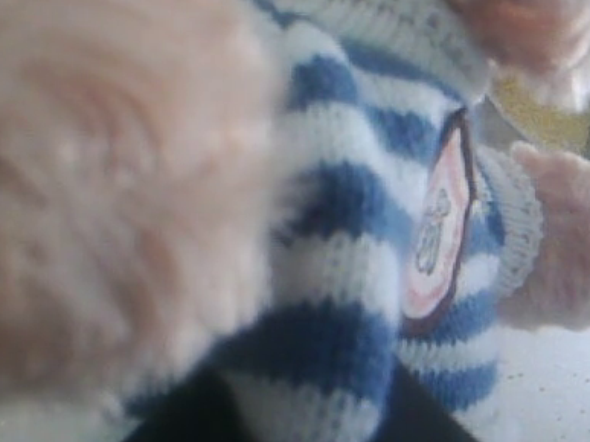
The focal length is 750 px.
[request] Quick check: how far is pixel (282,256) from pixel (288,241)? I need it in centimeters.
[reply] Straight line: 0.2 centimeters.
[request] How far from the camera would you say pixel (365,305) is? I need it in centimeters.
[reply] Maybe 8.4 centimeters.
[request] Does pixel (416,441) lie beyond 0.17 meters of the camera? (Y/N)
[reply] N
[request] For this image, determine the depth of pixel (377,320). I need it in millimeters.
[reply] Depth: 84 millimeters.
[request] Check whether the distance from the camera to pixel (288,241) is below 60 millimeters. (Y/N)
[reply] N
